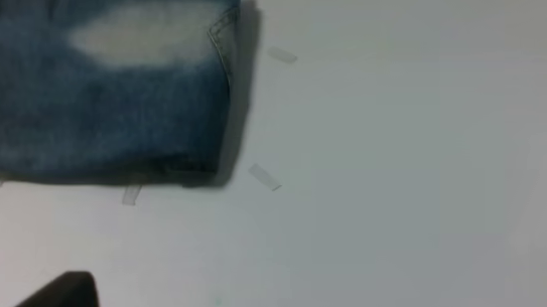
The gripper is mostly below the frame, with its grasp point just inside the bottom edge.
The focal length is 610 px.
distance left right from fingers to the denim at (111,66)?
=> Left: 6.2 inches
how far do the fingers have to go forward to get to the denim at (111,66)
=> 15.9 inches
